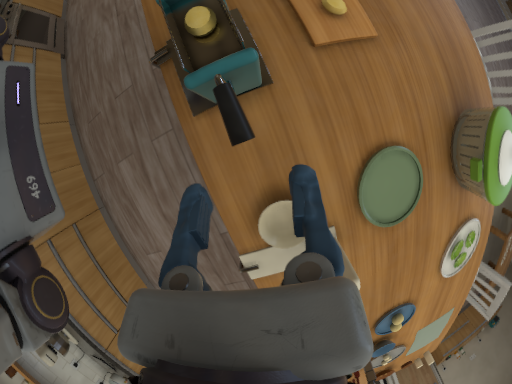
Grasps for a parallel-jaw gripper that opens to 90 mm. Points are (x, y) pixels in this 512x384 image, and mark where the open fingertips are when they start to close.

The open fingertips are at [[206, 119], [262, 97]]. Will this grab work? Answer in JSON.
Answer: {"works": true}

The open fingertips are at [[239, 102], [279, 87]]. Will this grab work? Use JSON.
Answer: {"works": false, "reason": "finger_hits_object"}

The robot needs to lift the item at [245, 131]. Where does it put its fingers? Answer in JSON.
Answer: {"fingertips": [[214, 118], [252, 101]]}

